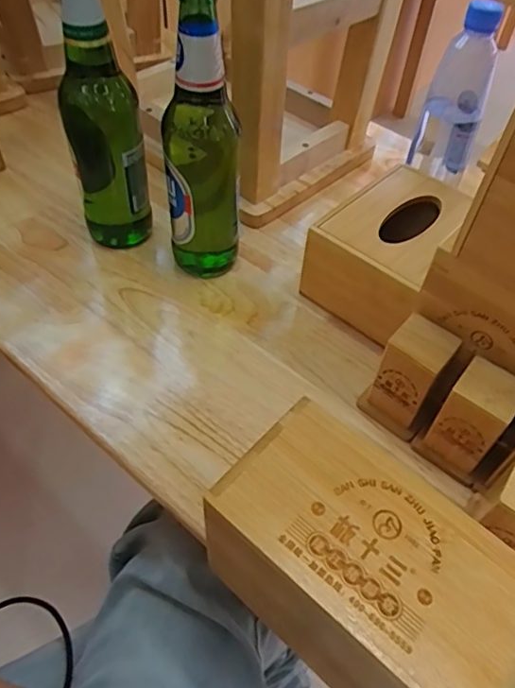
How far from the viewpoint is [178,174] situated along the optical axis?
0.450m

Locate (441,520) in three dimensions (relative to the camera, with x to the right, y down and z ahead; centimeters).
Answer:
(9.5, 9.1, 27.1)

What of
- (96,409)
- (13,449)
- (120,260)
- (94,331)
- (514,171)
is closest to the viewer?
(514,171)

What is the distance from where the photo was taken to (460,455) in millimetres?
400

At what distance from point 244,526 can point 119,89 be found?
369 mm

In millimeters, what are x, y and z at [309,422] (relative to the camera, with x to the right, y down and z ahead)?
(30, 45, 304)

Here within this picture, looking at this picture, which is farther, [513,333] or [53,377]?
[53,377]

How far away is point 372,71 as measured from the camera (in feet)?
1.980

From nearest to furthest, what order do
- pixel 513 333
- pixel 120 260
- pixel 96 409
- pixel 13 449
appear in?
pixel 513 333
pixel 96 409
pixel 120 260
pixel 13 449

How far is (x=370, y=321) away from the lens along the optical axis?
1.589 ft

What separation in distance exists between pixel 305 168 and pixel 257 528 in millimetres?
478

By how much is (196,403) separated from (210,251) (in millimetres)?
165

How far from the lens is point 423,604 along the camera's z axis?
24.6cm

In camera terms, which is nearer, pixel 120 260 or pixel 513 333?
pixel 513 333

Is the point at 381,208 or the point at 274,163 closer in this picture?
the point at 381,208

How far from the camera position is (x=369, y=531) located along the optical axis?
265mm

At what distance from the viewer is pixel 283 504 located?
0.273 metres

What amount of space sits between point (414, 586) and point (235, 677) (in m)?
0.241

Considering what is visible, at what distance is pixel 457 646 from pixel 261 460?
0.124 meters

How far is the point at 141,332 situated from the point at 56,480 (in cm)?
89.4

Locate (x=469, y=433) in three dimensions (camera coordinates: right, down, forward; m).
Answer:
(0.154, 0.065, 0.379)

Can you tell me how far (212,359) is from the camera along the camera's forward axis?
0.481 m

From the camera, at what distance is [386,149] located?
763 mm
